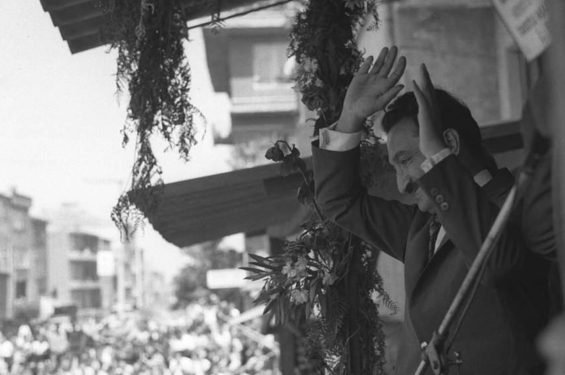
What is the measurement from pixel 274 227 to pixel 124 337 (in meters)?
8.19

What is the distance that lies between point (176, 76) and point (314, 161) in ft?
2.25

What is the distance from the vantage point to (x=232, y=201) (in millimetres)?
4705

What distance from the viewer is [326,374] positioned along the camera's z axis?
7.75 feet

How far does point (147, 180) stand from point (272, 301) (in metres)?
0.60

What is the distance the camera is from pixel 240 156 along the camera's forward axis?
18.1 m

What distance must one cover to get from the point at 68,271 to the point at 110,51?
23879 mm

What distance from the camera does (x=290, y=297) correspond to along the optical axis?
2423mm

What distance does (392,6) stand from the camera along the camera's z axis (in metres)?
7.07

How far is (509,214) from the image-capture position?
0.93 metres

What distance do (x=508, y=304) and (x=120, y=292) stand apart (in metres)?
26.5

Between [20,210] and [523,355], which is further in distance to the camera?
[20,210]

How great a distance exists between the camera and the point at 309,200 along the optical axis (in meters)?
2.45

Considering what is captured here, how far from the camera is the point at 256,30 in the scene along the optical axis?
22.4 meters

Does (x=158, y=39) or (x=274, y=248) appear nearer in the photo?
(x=158, y=39)

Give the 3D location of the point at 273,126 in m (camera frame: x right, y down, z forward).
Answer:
(-0.30, -2.06, 24.76)

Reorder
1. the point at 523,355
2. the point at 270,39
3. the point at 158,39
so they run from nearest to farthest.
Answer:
the point at 523,355
the point at 158,39
the point at 270,39

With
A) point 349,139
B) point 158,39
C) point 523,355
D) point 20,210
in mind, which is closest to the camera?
point 523,355

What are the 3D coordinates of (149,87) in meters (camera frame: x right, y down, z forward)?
(-0.44, -0.33, 2.43)

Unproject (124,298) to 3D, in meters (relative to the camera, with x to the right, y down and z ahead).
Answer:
(-6.01, 4.23, 27.70)

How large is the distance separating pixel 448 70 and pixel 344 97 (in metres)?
4.64

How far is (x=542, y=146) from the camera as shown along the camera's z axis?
2.54 feet

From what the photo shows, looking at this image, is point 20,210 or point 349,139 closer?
point 349,139
